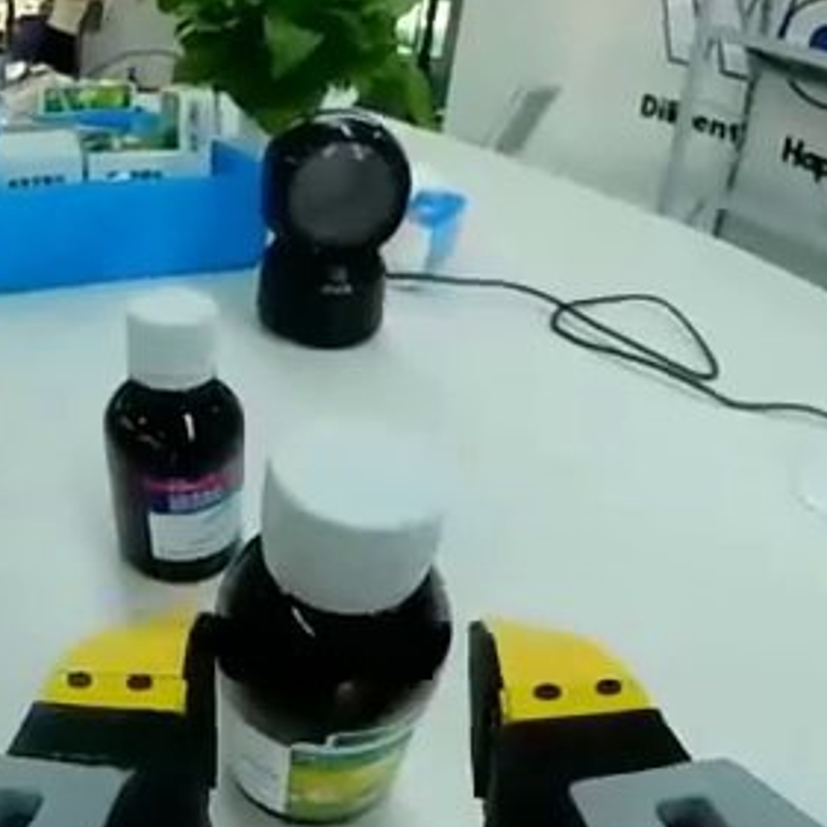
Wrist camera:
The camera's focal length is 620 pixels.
If the camera were focused on the taller green-labelled bottle seen at <334, 610>, would switching to the potted plant seen at <275, 36> mean focusing farther away?
Yes
In a depth map coloured red for near and blue for far, would the potted plant seen at <275, 36> be redder than the black dome-shaped barcode scanner seen at <334, 186>?
No
If a depth map placed the black dome-shaped barcode scanner seen at <334, 186> at the distance where the taller green-labelled bottle seen at <334, 610> really is, would the mapped distance for the black dome-shaped barcode scanner seen at <334, 186> be too low or too high?
Too low
In top-left-origin pixel coordinates, is the y of the potted plant seen at <275, 36> minus the y of the black dome-shaped barcode scanner seen at <334, 186> negative or positive?
Negative
